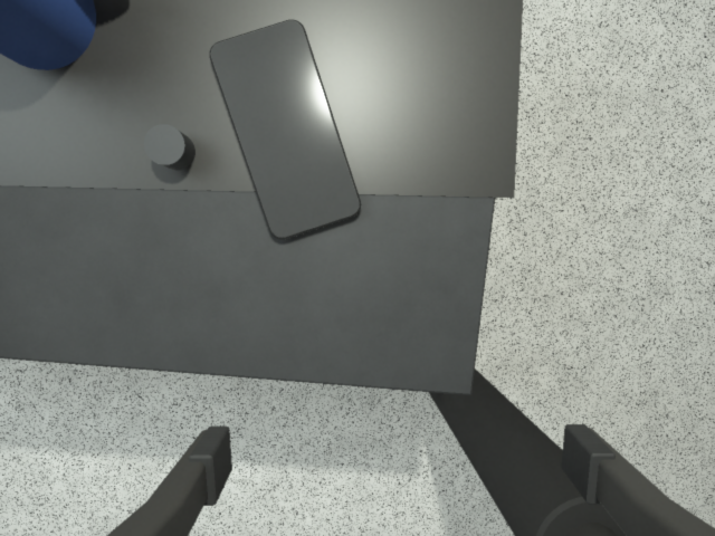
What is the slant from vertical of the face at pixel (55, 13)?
roughly 0°
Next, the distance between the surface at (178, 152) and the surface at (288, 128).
roughly 0.080 m
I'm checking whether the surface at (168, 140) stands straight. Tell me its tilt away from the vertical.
roughly 90°
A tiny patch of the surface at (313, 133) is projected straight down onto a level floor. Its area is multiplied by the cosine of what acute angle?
roughly 0°
